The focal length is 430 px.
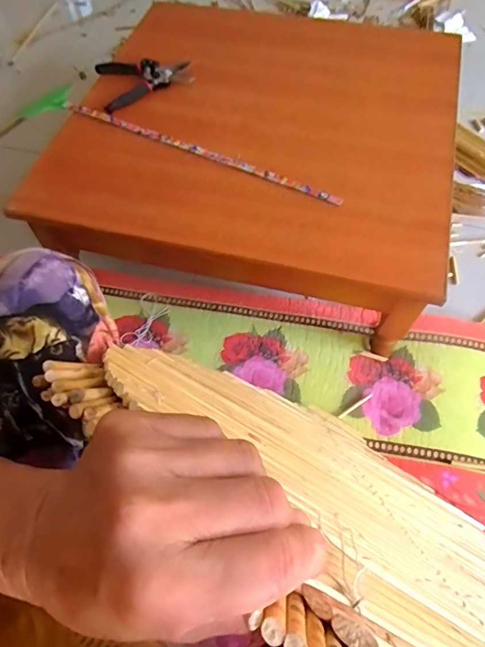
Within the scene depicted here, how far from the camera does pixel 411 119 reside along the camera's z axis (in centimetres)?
81.9

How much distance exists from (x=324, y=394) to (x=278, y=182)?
373 mm

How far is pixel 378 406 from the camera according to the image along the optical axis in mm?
746

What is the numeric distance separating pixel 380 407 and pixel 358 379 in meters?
0.062

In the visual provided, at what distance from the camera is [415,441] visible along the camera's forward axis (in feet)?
2.335

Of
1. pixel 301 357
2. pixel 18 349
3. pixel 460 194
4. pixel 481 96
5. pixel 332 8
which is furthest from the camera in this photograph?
pixel 332 8

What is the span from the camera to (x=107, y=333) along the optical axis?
0.395 metres

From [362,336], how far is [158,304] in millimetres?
403

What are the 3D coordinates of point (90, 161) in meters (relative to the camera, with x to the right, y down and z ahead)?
(-0.263, -0.279, 0.744)

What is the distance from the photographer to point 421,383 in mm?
761

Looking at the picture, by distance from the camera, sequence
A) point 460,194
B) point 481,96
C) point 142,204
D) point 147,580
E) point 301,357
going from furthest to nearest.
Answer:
point 481,96
point 460,194
point 301,357
point 142,204
point 147,580

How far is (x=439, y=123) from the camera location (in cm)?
79.8

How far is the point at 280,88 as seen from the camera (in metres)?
0.897

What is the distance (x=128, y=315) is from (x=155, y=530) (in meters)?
0.733

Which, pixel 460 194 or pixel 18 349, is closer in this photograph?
pixel 18 349

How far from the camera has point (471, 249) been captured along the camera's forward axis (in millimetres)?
929

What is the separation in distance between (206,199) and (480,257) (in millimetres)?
602

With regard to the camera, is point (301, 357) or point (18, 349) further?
point (301, 357)

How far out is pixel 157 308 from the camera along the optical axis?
851 mm

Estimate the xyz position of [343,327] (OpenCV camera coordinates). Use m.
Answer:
(0.195, 0.009, 0.832)

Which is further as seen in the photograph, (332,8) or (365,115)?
(332,8)

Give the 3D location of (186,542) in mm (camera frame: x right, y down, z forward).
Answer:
(-19, 75, 142)

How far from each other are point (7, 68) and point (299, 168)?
105.5 centimetres
